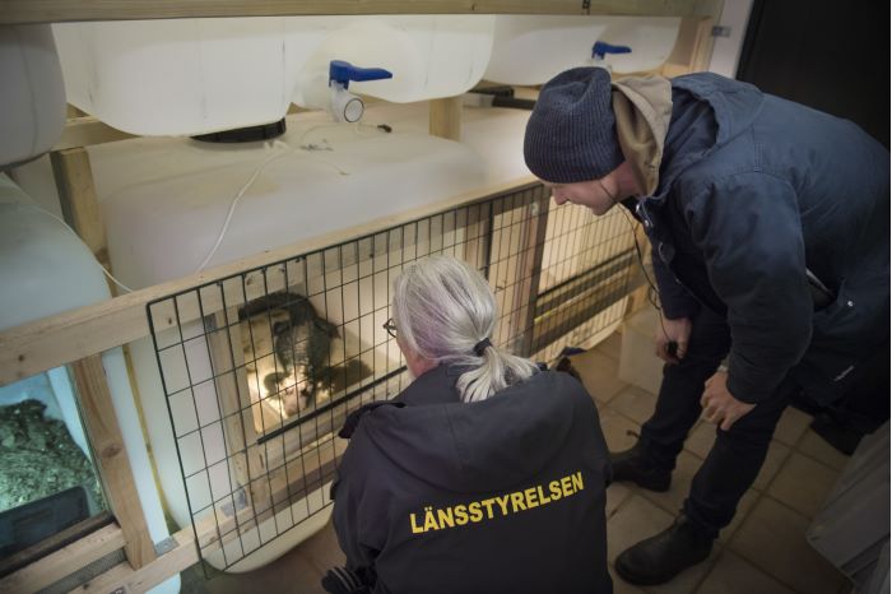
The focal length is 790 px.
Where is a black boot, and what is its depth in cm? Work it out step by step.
Pixel: (664, 553)
Opposite edges: (619, 575), (707, 534)
Size in the image = √((707 - 619)² + (575 - 534)²) = 97 px
Real size ≈ 30.2 cm
Depth = focal length · real size / size in the image = 790 · 30.2 / 97 = 246.0 cm
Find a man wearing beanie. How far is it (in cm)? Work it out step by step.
Pixel: (730, 270)
Opposite edges: (692, 75), (707, 553)
Size in the image = √((707 - 692)² + (553 - 75)²) = 478 px
Real size ≈ 109.4 cm
Depth = focal length · real size / size in the image = 790 · 109.4 / 478 = 180.8 cm
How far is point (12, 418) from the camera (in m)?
1.836
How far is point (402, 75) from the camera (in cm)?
208.3
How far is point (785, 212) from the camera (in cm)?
162.0
